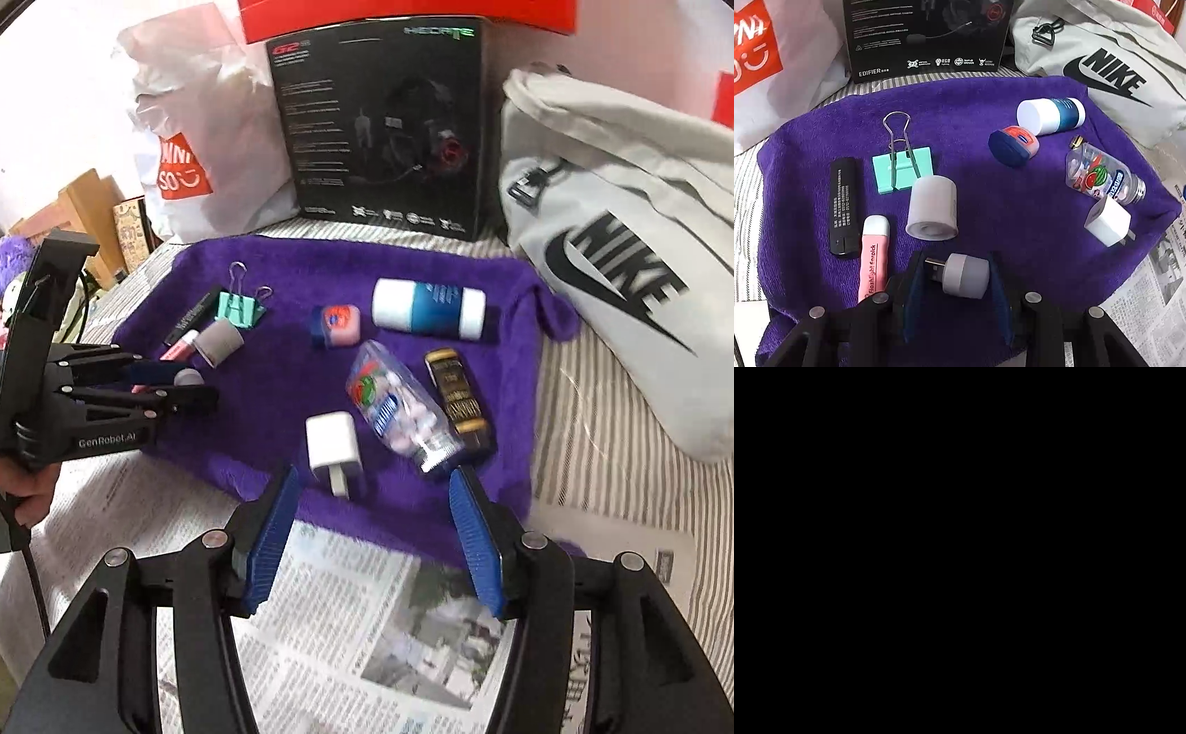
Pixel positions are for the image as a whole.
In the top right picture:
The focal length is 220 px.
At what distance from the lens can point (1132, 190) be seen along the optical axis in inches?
5.81

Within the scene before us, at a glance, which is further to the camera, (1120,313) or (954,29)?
(954,29)

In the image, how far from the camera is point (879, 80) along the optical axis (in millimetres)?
253

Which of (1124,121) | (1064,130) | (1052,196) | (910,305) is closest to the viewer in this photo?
(910,305)

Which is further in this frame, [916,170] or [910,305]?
[916,170]

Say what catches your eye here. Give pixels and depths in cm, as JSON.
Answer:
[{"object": "blue-and-white bottle", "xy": [1050, 115], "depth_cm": 17.9}, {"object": "purple towel", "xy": [994, 177], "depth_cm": 16.7}, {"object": "grey cylinder", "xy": [932, 208], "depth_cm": 11.5}, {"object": "small grey USB night-light", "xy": [959, 275], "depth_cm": 10.0}, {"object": "pink flashlight", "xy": [874, 254], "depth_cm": 11.1}]

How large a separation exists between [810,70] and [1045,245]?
27.9 cm

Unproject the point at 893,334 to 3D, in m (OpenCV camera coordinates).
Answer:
(-0.024, 0.052, 0.059)

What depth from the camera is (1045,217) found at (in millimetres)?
151

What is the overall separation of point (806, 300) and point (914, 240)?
7.9 cm

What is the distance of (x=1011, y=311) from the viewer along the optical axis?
0.070 meters

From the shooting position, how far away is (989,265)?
10.7 cm

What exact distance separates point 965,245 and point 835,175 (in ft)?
0.351

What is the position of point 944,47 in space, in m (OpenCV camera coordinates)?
(-0.020, -0.181, 0.243)

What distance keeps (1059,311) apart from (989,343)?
57 millimetres

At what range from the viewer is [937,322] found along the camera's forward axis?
0.335 ft

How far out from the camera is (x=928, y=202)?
11.7cm

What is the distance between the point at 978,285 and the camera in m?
0.100
